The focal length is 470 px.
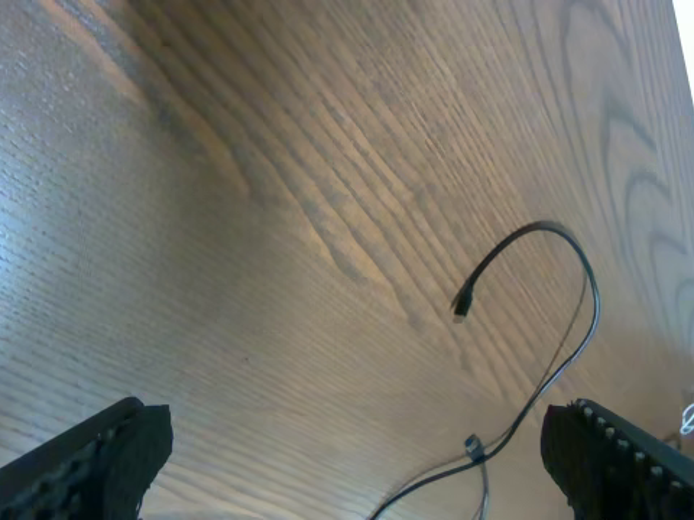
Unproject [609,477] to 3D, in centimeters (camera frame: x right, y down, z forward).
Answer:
(4.2, 3.5, 7.3)

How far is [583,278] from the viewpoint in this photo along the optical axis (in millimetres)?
463

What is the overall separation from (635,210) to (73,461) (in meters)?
0.526

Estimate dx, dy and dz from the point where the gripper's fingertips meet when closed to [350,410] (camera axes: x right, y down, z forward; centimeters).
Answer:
(0.1, 8.1, 26.2)

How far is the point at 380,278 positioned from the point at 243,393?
0.386 ft

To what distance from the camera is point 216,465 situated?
1.020 feet

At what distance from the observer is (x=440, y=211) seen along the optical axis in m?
0.332

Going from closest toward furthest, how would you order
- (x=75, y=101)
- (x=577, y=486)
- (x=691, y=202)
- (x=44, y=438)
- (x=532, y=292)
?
1. (x=577, y=486)
2. (x=75, y=101)
3. (x=44, y=438)
4. (x=532, y=292)
5. (x=691, y=202)

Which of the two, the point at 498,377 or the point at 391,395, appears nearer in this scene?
the point at 391,395

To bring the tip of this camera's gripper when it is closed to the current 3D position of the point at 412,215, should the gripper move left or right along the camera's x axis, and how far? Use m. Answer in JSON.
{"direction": "right", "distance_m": 0.043}

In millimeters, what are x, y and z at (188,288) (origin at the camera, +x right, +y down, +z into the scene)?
(-86, 15, 258)

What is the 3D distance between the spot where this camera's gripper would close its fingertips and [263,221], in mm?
186

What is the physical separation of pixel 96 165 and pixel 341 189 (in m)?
0.131

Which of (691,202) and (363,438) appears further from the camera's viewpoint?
(691,202)

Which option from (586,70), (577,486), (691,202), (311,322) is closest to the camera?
(577,486)

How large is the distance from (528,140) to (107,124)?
28.4cm

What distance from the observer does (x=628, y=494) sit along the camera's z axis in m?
0.068

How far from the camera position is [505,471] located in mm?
521

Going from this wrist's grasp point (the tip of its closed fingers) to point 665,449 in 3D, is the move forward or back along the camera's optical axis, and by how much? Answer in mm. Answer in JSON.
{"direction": "back", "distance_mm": 26}

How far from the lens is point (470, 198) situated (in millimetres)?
343

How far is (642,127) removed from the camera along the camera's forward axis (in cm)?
42.5

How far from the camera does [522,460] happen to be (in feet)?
1.745

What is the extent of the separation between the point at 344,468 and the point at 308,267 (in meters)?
0.186

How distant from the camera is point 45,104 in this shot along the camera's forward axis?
19.7cm

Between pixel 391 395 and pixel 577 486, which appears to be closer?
pixel 577 486

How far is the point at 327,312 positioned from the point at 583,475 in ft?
0.779

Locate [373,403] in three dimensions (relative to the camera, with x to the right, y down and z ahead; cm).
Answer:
(2.1, 11.3, 36.8)
